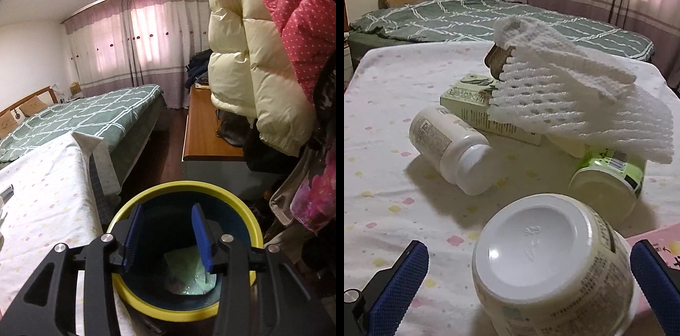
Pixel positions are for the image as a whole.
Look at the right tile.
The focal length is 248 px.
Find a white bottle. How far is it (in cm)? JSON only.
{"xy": [452, 149], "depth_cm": 17.7}
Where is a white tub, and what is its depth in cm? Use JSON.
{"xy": [552, 277], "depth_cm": 8.7}
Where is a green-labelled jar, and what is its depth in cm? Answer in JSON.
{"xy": [608, 179], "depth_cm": 15.8}
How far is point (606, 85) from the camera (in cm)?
15.8
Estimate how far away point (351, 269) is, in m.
0.138
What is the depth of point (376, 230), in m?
0.164
